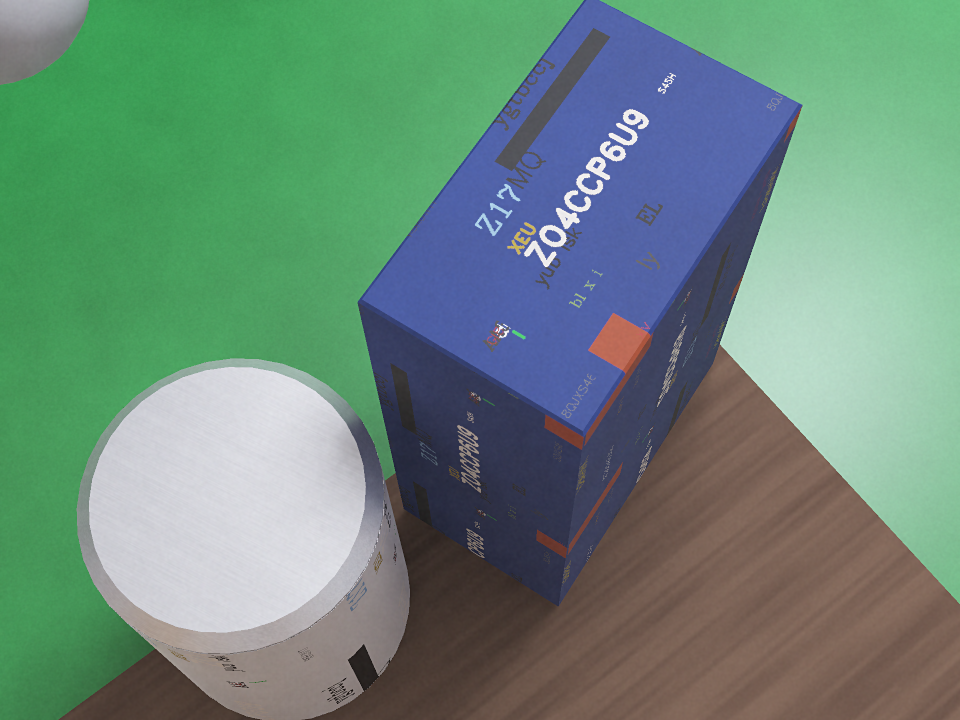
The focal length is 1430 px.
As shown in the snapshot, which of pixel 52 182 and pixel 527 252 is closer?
pixel 527 252

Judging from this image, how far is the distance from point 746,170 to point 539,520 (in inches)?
4.23

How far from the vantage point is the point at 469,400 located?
321mm

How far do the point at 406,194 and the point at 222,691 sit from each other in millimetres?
191

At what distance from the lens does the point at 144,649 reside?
0.437 metres

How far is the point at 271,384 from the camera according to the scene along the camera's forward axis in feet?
1.152

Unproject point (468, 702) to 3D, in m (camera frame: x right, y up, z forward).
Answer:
(-0.003, -0.103, 0.429)

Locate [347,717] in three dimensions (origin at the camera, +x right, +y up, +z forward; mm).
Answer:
(-40, -107, 428)

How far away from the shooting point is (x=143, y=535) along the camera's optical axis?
0.337 metres

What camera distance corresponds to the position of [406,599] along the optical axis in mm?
423

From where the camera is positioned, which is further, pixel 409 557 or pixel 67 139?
pixel 67 139

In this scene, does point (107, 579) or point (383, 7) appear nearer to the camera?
point (107, 579)

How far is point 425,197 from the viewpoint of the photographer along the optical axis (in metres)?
0.497

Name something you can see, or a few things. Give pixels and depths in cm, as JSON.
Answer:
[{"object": "box", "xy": [570, 291], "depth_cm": 30.9}]

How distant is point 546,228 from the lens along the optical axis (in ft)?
1.034

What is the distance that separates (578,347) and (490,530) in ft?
0.389

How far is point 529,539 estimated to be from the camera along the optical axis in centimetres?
39.2
